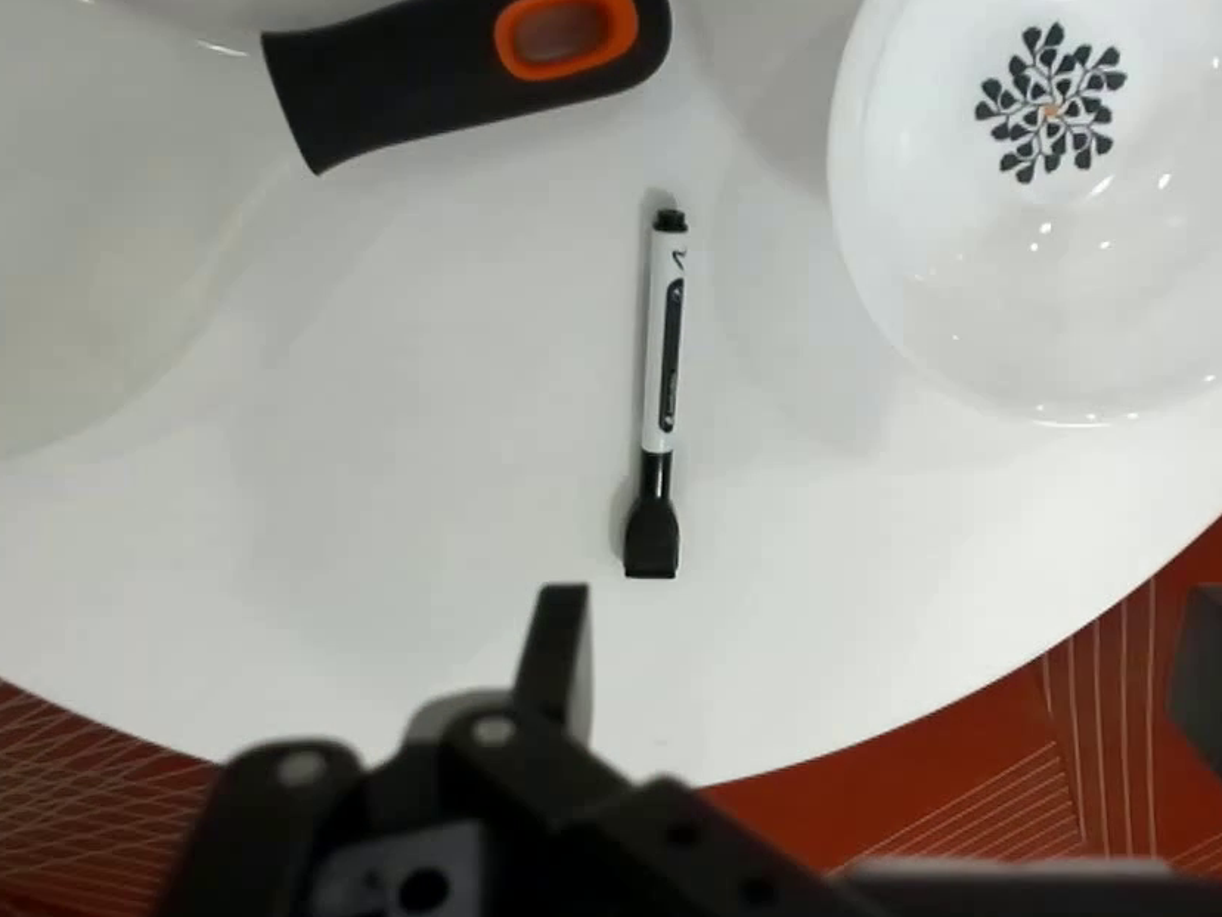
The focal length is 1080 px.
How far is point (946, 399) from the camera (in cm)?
35.7
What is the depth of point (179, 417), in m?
0.340
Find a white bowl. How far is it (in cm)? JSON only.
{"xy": [1097, 260], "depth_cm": 32.7}
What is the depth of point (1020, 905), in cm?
9.2
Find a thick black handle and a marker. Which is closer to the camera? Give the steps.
Thick black handle: at (413, 73), depth ≈ 27.1 cm
Marker: at (650, 545), depth ≈ 36.5 cm
Compare the depths: 27.1 < 36.5
Closer: thick black handle
